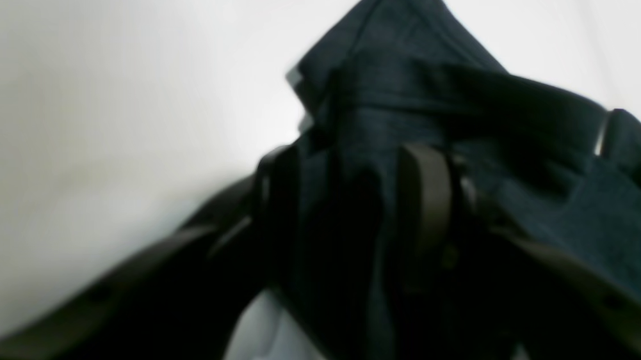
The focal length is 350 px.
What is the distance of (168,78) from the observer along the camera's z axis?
132 mm

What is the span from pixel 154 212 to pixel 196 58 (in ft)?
0.194

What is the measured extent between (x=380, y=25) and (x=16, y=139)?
0.144 metres

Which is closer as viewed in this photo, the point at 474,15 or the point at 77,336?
the point at 77,336

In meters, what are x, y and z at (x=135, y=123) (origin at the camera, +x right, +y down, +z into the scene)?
(-0.063, -0.019, 0.126)

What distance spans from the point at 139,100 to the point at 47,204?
4.3 centimetres

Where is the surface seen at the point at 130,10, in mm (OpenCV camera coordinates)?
(-68, -61, 132)

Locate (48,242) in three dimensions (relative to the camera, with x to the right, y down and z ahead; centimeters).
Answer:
(-8.1, 1.9, 11.2)

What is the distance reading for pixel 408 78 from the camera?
0.147m

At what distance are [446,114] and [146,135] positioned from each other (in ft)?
0.391

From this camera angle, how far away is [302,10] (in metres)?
0.155

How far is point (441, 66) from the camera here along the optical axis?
0.152m

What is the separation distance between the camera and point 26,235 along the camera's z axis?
0.110 meters

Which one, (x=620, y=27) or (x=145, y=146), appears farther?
(x=620, y=27)

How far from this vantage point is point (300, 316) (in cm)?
11.9

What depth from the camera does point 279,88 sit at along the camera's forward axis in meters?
0.145

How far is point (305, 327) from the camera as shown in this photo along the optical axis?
0.390ft

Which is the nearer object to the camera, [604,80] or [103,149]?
[103,149]

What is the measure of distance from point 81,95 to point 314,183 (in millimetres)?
82

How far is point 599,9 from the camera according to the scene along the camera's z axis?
0.766 ft

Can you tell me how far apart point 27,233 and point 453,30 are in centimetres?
19.5

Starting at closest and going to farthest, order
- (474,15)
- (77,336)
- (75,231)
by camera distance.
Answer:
(77,336) → (75,231) → (474,15)

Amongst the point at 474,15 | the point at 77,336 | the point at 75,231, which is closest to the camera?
the point at 77,336
